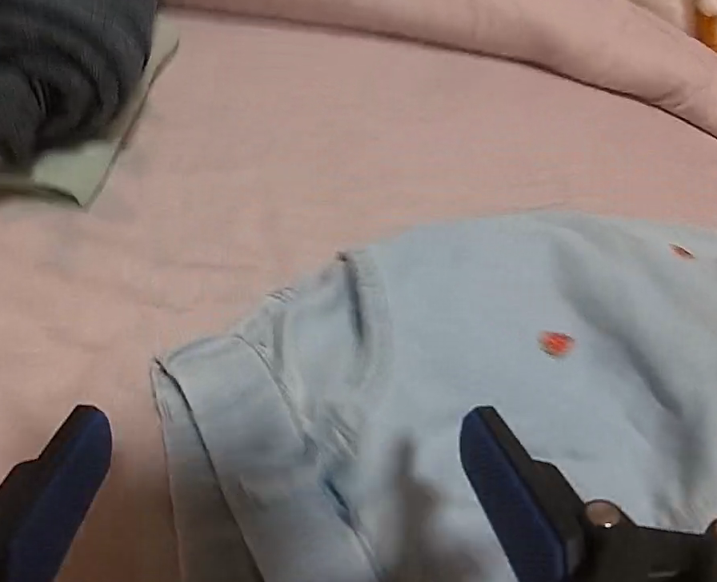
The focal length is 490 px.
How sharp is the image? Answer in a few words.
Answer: Somewhat soft and blurry
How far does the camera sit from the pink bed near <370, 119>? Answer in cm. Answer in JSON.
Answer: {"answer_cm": 27.7}
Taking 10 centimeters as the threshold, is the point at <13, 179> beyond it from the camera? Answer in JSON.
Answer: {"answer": true}
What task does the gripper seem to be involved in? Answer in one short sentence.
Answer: It seems to be handling or folding a piece of clothing.
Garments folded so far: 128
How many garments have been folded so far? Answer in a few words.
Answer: 128 garments
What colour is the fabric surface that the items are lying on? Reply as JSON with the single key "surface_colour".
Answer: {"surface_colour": "pink"}
